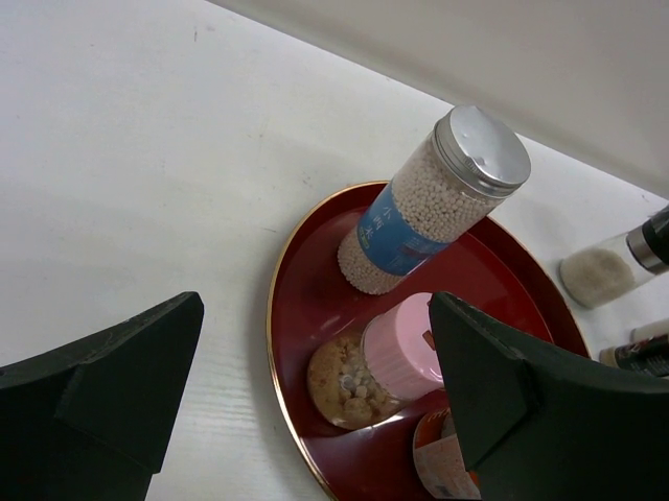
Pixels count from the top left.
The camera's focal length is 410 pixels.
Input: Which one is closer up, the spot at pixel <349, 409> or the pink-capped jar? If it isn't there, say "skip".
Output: Going with the pink-capped jar.
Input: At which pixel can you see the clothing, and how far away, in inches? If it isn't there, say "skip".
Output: skip
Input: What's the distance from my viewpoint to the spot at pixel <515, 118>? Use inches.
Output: 22.7 in.
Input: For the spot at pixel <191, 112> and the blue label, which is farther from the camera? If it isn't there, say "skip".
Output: The spot at pixel <191, 112>, I'd say.
